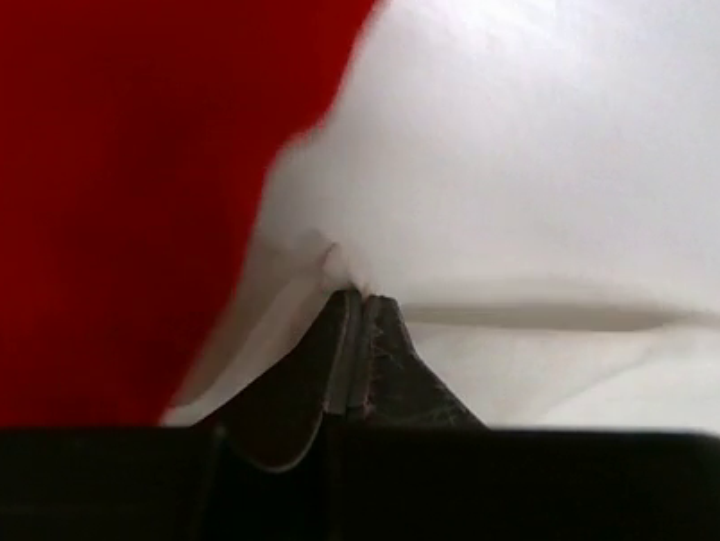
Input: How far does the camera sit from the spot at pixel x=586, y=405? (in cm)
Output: The spot at pixel x=586, y=405 has a depth from the camera of 18.2 cm.
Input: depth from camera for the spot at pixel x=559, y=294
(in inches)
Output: In this image, the depth of the spot at pixel x=559, y=294 is roughly 6.7 in.
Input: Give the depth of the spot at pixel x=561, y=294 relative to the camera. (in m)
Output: From where the picture was taken, the spot at pixel x=561, y=294 is about 0.169 m away.
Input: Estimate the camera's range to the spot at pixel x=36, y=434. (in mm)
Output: The distance between the lens and the spot at pixel x=36, y=434 is 36 mm.
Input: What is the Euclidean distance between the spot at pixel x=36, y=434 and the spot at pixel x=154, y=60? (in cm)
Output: Measured point to point, the spot at pixel x=36, y=434 and the spot at pixel x=154, y=60 are 10.9 cm apart.
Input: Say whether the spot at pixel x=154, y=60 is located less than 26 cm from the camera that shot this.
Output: yep
